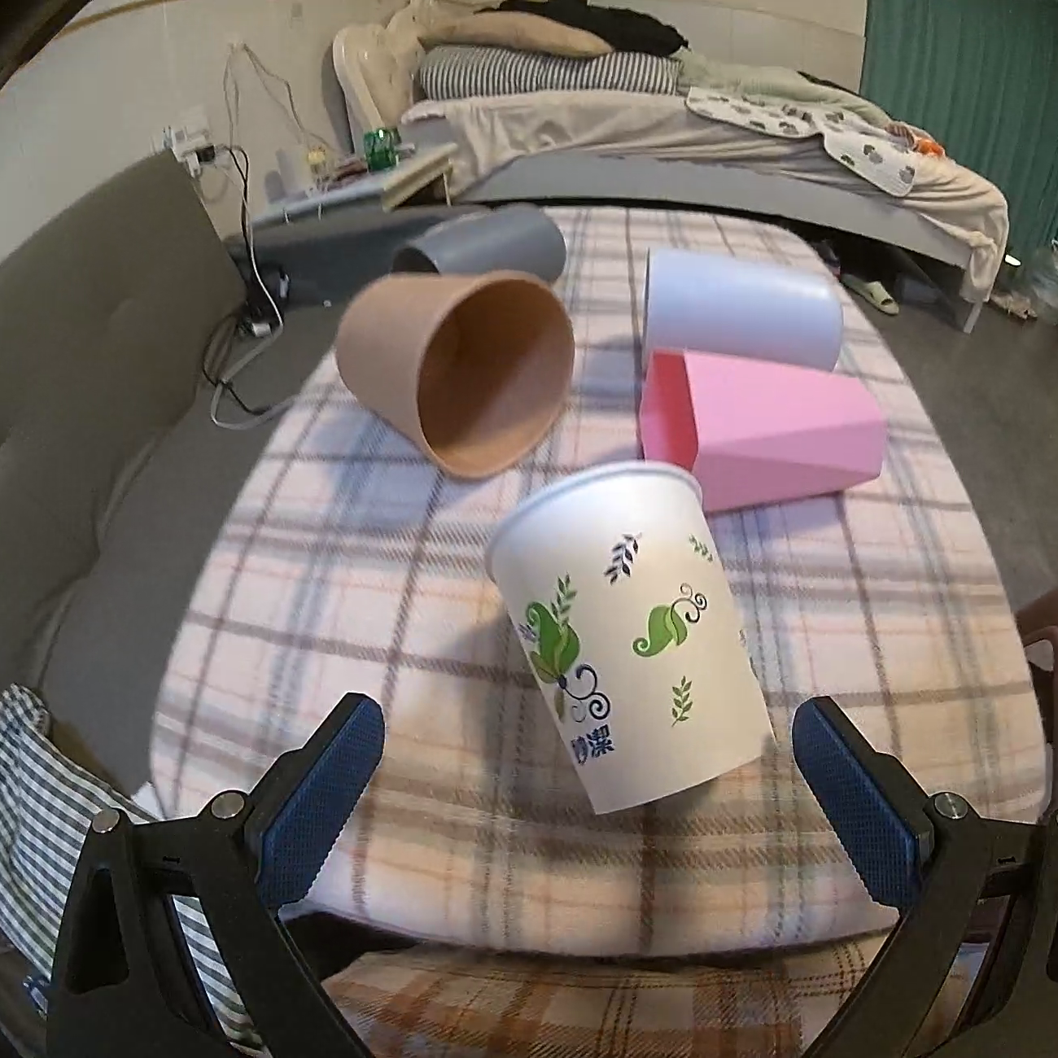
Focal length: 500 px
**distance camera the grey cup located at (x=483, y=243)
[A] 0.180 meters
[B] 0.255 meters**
B

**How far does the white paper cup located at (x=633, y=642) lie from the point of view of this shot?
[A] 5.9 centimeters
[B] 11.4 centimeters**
B

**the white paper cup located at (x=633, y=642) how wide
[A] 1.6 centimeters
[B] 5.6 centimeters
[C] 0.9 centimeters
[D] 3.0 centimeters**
B

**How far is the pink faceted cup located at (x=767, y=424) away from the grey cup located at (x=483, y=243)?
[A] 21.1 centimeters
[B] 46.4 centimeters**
A

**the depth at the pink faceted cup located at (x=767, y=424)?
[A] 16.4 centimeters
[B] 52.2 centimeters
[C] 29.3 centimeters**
A

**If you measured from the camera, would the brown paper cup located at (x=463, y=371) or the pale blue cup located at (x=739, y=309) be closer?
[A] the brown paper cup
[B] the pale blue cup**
B

